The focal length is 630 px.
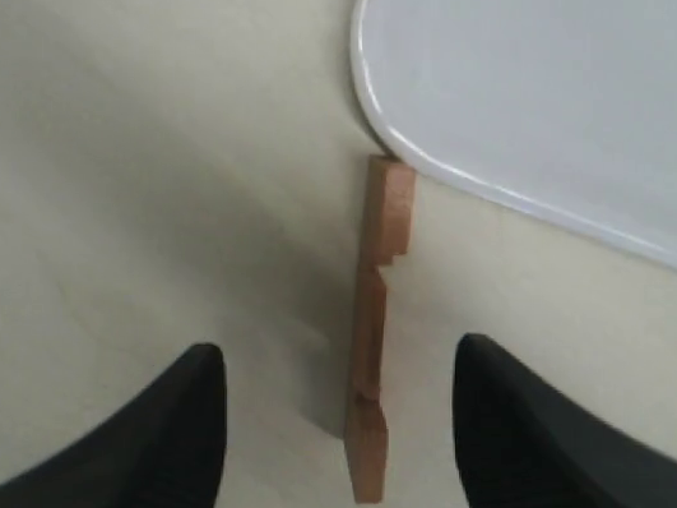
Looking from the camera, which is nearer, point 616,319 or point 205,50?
point 205,50

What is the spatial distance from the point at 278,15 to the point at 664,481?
113mm

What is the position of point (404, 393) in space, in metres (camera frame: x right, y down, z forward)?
(0.017, 0.035, 0.160)

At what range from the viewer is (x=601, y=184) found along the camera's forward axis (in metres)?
0.151

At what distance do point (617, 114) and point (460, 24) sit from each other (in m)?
0.043

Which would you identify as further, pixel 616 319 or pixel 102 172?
pixel 616 319

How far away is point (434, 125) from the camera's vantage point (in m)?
0.143

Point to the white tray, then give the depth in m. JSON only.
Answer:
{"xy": [420, 162], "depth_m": 0.142}

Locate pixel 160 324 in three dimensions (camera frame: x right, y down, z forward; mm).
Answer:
(-43, 17, 149)

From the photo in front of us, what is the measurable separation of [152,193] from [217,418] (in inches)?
2.25

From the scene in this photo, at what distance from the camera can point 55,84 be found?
13.5 centimetres

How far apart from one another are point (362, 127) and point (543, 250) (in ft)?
0.177

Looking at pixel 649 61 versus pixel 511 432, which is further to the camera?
pixel 649 61

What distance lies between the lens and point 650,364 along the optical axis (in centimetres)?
16.6

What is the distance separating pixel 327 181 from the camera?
146 millimetres

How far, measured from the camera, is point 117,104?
0.450 feet

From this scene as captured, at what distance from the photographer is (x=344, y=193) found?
0.147m

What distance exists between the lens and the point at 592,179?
15.1cm
